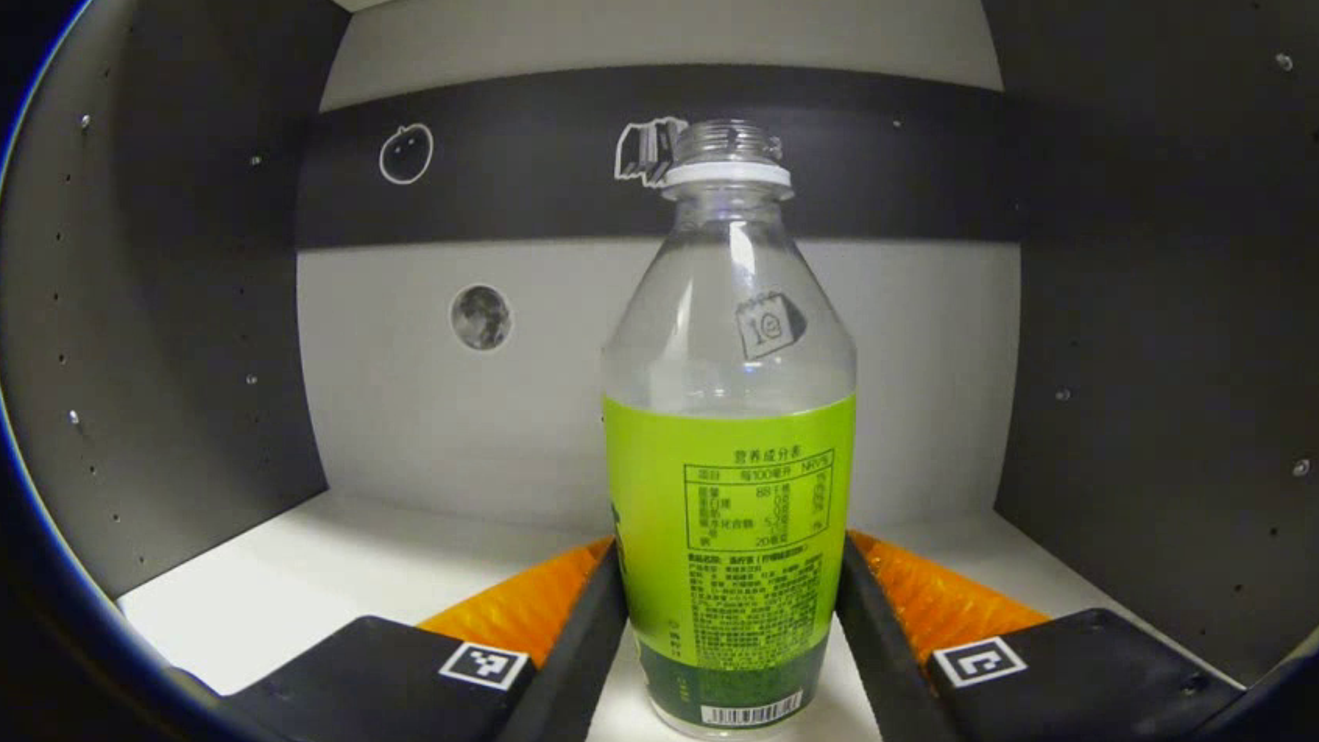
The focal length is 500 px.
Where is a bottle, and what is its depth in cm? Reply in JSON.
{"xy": [727, 357], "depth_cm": 10.3}
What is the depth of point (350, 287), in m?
0.266
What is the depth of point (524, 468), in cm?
27.9
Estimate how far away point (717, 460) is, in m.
0.098
